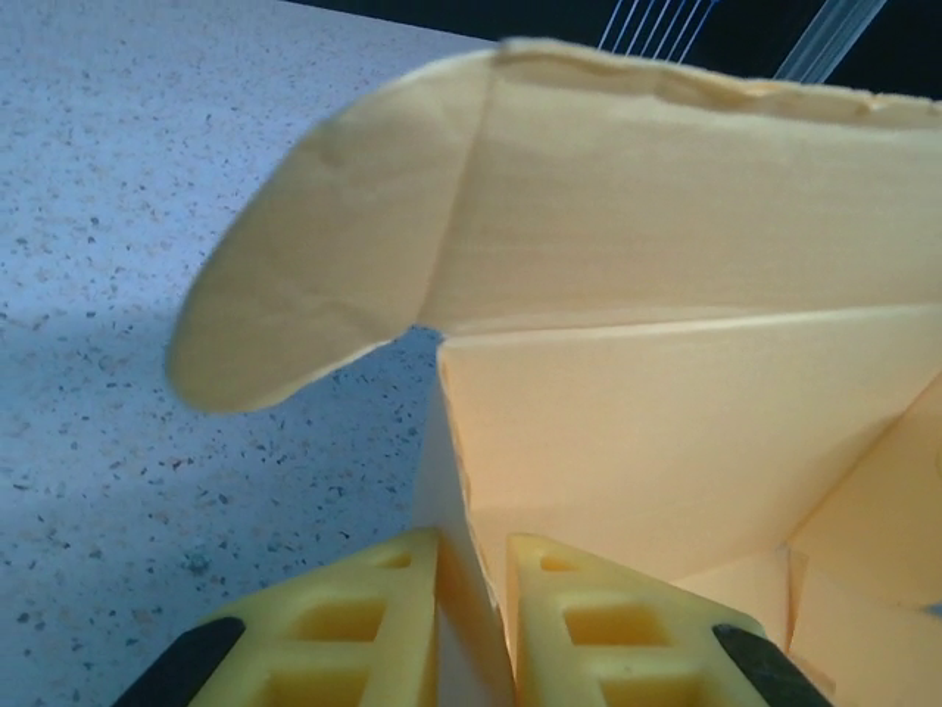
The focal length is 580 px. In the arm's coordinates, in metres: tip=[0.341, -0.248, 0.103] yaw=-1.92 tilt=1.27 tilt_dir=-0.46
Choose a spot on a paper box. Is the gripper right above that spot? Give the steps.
Paper box: pixel (674, 265)
Where the gripper would land: (366, 701)
Gap right in the picture ~ 0.013 m
Gap up in the picture ~ 0.026 m
Picture right, in the arm's axes = (cos(yaw), sin(yaw)) = (cos(-1.92), sin(-1.92)) = (-0.342, -0.940)
Picture up, in the arm's axes = (-sin(yaw), cos(yaw)) = (0.940, -0.342)
Move = gap right * picture right + gap up * picture up = 0.013 * (-0.342, -0.940) + 0.026 * (0.940, -0.342) = (0.020, -0.021) m
Goal = tip + move = (0.341, -0.248) + (0.020, -0.021) = (0.361, -0.269) m
Length of the move = sqrt(0.020**2 + (-0.021)**2) = 0.029 m
Lined up (within 0.02 m)? 0.029 >= 0.02, so no
